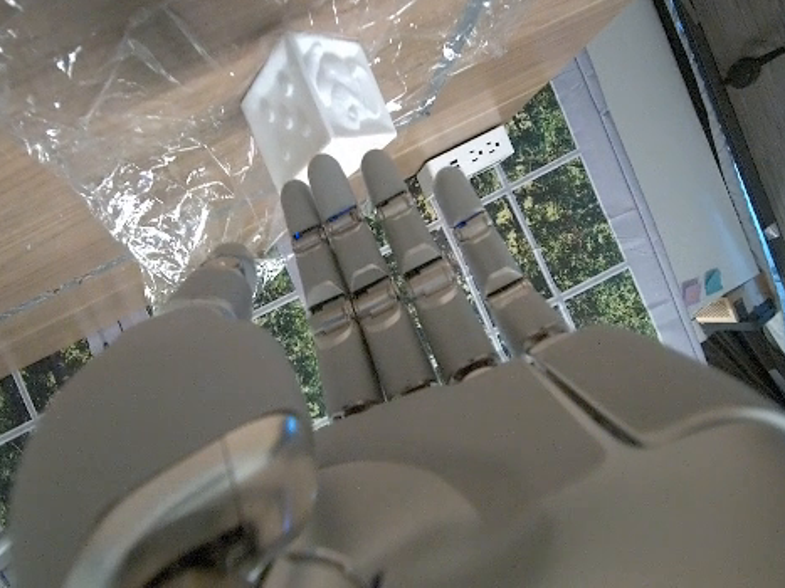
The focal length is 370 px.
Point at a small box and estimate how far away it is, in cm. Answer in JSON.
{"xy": [315, 111], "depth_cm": 17.8}
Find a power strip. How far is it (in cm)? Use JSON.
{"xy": [486, 150], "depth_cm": 58.2}
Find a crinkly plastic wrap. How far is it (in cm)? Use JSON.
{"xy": [116, 64], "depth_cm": 14.6}
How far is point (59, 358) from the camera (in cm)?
59.5
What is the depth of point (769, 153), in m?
1.27
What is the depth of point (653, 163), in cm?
141.6
